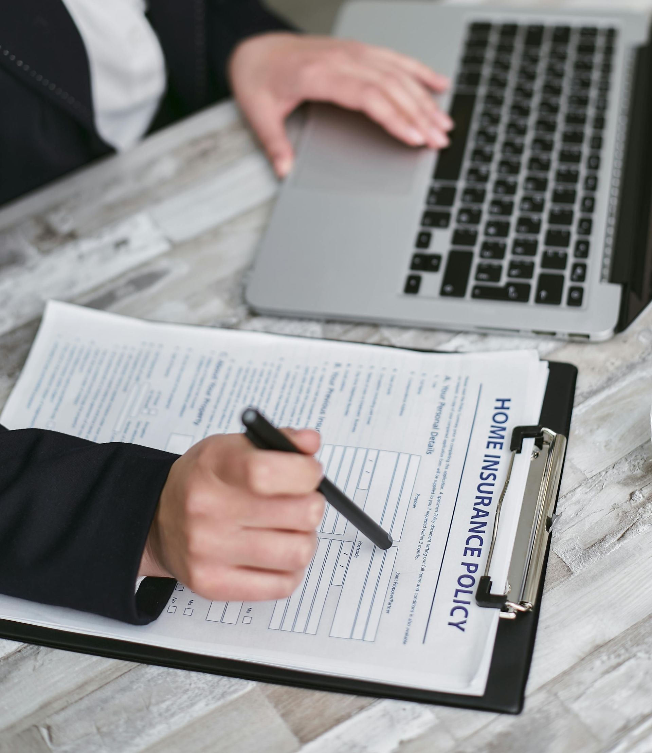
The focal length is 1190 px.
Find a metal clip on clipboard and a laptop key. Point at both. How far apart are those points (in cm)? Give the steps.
Metal clip on clipboard: pixel (528, 522), depth ≈ 79.8 cm
Laptop key: pixel (456, 138), depth ≈ 105.8 cm
Gap in the image plane ≈ 31.0 cm
Depth gap = 105.8 − 79.8 = 26.0 cm
Total distance = √(gap in the image plane² + depth gap²) = √(31.0² + 26.0²) = 40.5 cm
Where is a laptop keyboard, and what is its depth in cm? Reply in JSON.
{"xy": [519, 167], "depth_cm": 101.2}
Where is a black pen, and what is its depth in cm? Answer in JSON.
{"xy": [325, 486], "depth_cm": 73.9}
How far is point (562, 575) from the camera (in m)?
0.79
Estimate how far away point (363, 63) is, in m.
1.12
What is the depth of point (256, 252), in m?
1.01
